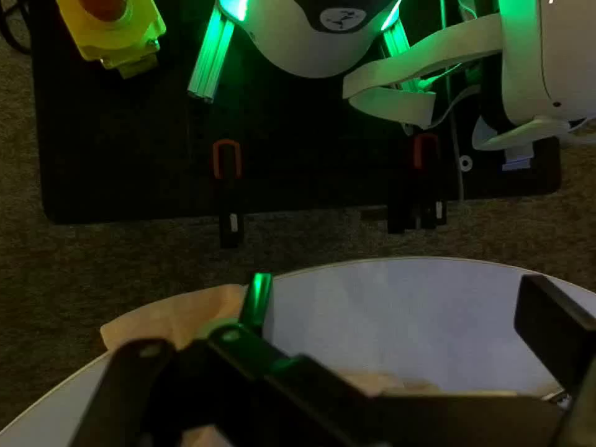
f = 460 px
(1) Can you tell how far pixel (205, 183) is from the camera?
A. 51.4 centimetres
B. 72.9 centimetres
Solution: A
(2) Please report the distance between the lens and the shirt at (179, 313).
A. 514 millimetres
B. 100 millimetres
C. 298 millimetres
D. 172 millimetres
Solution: A
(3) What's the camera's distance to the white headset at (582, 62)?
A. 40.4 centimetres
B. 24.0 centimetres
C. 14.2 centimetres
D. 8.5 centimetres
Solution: A
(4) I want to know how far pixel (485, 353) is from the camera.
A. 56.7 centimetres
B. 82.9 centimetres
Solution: A
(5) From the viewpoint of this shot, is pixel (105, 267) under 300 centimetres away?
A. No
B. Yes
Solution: B
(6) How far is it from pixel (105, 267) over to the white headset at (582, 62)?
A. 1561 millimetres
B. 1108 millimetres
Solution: B
